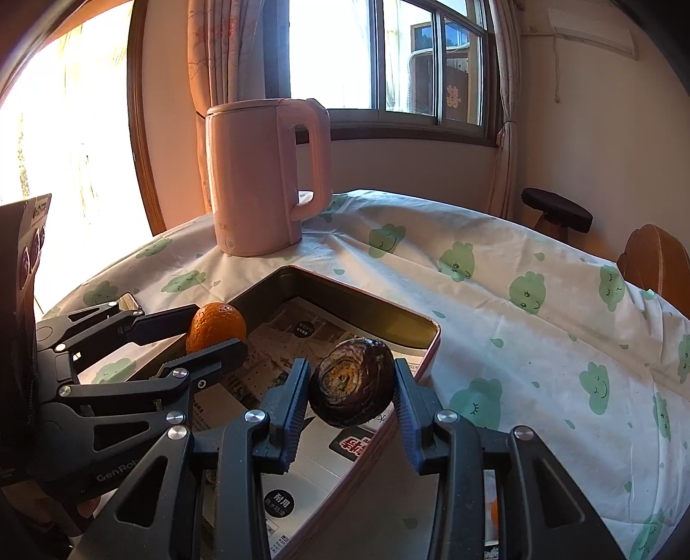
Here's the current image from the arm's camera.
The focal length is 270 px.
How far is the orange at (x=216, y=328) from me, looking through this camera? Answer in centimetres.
13.8 centimetres
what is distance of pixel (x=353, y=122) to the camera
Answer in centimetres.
108.4 centimetres
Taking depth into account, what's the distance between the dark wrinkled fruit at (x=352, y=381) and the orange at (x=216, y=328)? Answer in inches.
3.4 inches
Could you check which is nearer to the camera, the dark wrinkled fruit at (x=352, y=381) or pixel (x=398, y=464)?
The dark wrinkled fruit at (x=352, y=381)
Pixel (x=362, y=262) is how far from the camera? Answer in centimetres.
31.0 centimetres
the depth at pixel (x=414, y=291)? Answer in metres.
0.269 metres
